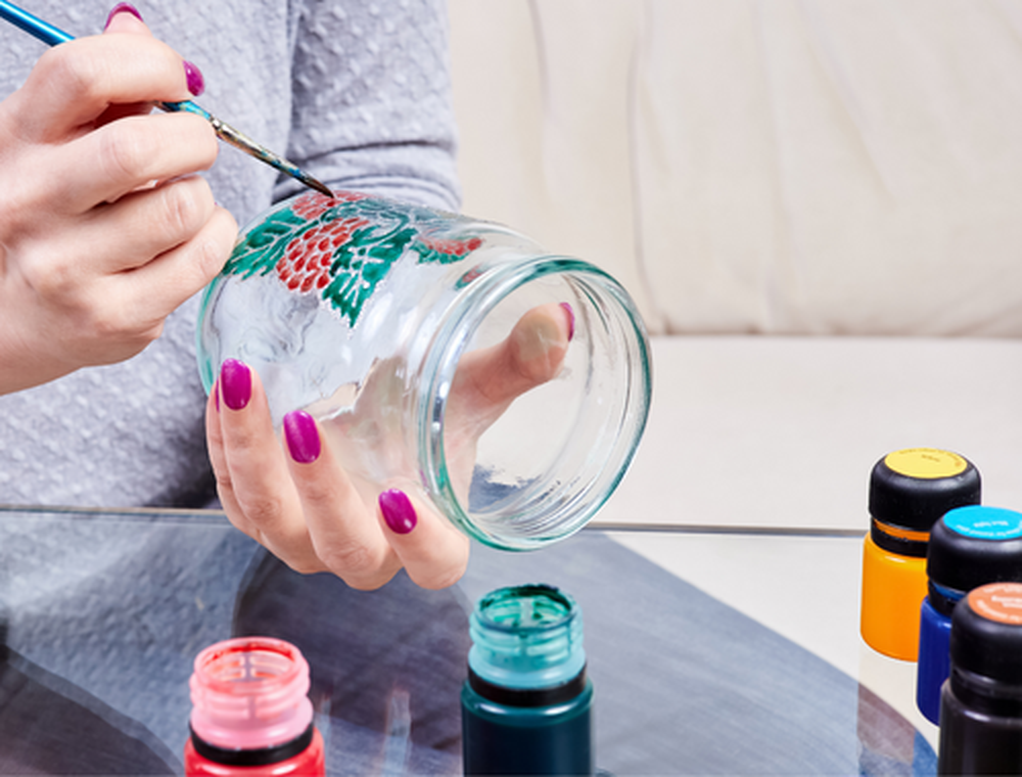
Input: width of the jar rim at pixel 448,364? Tell me briefly.
Output: Maybe 3.2 inches.
Input: width of the glass jar at pixel 411,340? Tell me briefly.
Output: Maybe 3.5 inches.
Input: width of the black bottle cap at pixel 920,487? Tell me briefly.
Output: Maybe 1.4 inches.
Input: wondering how long the glass jar at pixel 411,340 is
Tell me briefly.
Output: I'd guess 5.3 inches.
Input: Range to the glass jar at pixel 411,340? Tell me briefly.
Output: Maybe 17.5 inches.
Input: longest dimension the paint bottle at pixel 906,540
Tell me briefly.
Output: Looks like 2.6 inches.
